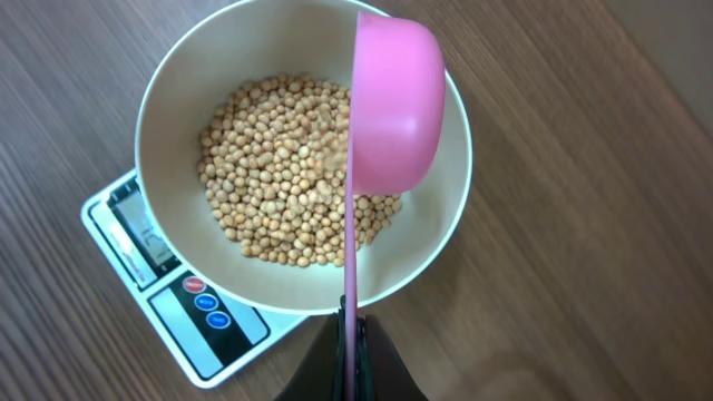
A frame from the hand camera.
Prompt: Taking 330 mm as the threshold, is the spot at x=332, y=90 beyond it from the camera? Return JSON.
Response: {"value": false}

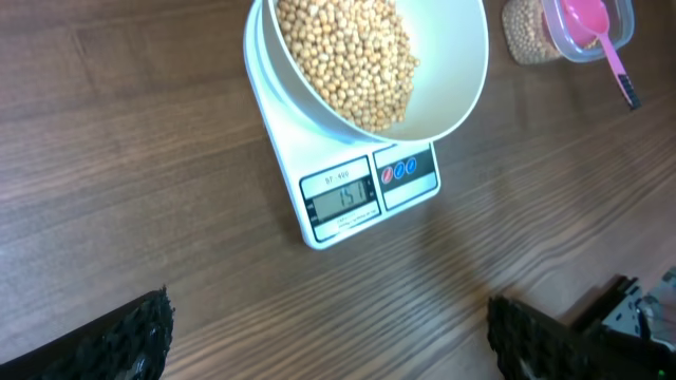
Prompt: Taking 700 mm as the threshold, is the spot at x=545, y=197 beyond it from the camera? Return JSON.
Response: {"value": false}

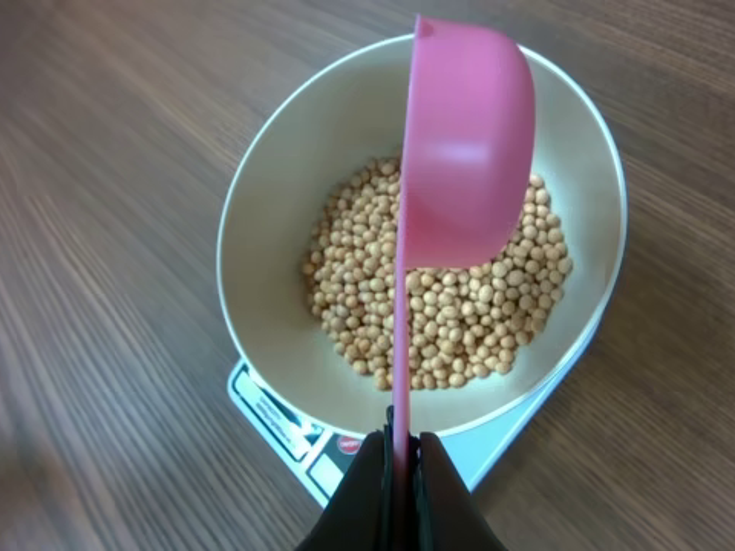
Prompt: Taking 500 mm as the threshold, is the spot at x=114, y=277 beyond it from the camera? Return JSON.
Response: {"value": false}

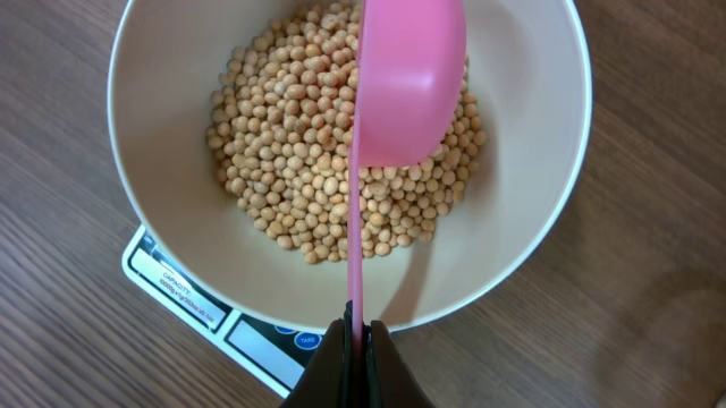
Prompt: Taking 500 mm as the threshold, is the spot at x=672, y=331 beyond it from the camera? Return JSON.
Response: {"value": false}

